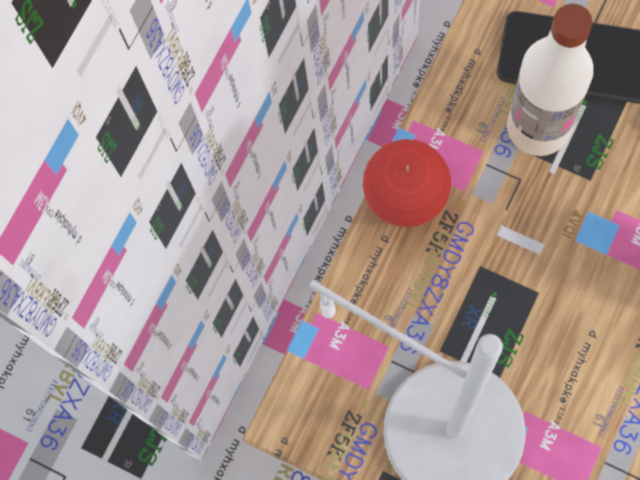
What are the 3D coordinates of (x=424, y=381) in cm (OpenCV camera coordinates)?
(9.3, 12.7, 114.6)

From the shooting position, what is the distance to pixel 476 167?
3.976 ft

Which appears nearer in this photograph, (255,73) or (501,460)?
(501,460)

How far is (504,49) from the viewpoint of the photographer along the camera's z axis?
1.234 metres

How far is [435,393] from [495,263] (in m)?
0.137

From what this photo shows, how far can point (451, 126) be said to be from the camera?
1224mm

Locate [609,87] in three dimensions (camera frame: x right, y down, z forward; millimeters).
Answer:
(275, -145, 1218)

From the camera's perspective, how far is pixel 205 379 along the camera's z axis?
1.716 meters

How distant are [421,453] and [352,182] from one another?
0.975m

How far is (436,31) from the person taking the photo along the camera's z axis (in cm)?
212.5

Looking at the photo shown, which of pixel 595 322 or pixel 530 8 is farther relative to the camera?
pixel 530 8

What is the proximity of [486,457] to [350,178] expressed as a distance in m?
0.987

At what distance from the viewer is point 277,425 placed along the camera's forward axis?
1.155 meters

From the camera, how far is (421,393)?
1.143 meters

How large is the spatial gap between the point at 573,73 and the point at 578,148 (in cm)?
17.0

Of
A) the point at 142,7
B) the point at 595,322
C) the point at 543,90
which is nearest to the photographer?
the point at 142,7

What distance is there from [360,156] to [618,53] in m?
0.875

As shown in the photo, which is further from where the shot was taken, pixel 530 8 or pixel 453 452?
pixel 530 8

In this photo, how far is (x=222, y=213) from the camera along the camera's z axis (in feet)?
4.636

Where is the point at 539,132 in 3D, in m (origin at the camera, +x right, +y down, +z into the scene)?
(0.198, -0.097, 1.154)

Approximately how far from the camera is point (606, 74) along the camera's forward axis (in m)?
1.222

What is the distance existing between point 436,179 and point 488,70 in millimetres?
158

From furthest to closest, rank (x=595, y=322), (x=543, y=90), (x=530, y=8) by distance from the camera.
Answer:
(x=530, y=8) > (x=595, y=322) > (x=543, y=90)
